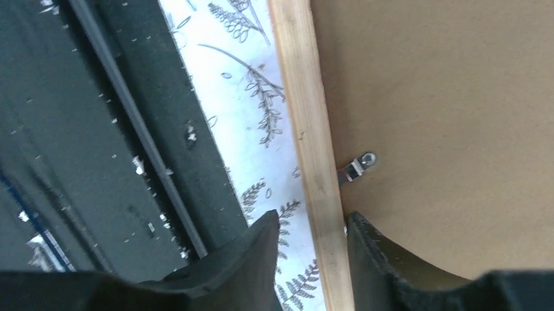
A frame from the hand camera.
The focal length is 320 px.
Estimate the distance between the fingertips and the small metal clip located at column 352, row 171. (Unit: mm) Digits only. 30
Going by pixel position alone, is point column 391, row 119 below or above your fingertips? above
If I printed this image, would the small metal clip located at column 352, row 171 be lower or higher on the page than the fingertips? higher
